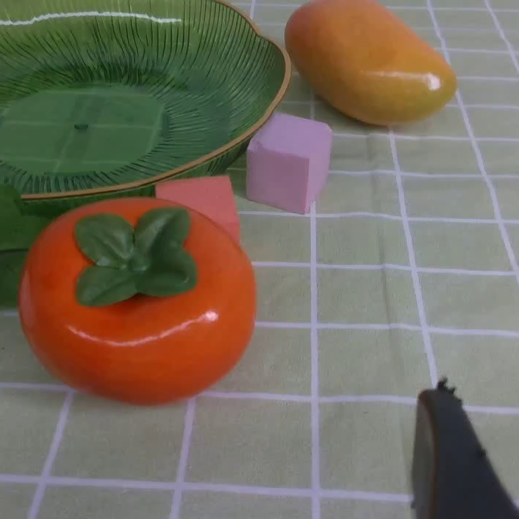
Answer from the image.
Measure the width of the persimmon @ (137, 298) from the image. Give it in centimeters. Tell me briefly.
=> The persimmon @ (137, 298): about 8.5 cm.
